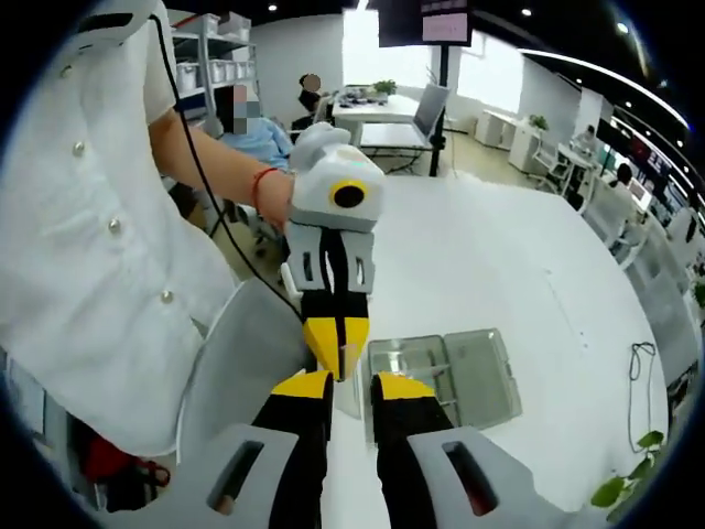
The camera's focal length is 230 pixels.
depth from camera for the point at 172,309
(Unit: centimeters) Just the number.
16.7

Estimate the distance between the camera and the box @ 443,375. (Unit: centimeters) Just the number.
30.1

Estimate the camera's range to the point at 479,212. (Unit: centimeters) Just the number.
63.2

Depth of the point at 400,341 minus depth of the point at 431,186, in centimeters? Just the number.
-40.0

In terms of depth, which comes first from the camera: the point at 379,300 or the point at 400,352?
point at 400,352

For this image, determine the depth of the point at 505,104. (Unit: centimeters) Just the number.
328.9

